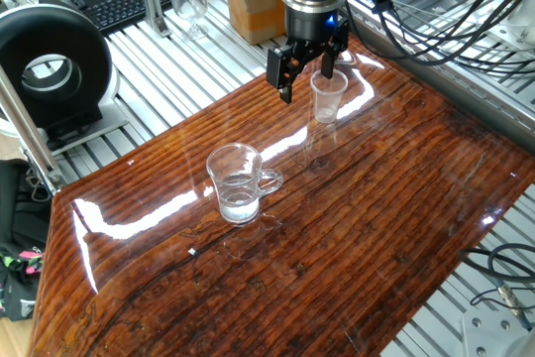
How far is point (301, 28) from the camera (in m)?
0.62
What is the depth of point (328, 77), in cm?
76.0
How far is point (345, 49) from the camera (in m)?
0.73
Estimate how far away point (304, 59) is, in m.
0.67
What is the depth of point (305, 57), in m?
0.66
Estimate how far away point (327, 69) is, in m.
0.75
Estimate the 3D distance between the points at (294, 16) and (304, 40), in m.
0.04
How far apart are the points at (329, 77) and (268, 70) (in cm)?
13.1
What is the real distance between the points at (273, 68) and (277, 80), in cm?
1.8
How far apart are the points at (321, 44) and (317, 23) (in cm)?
6.1
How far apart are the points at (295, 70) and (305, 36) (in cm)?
5.8
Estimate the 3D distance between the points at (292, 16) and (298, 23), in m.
0.01
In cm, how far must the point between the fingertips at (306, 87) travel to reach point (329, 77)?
4.4
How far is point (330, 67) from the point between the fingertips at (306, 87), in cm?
5.0
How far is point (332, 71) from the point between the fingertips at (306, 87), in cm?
5.0
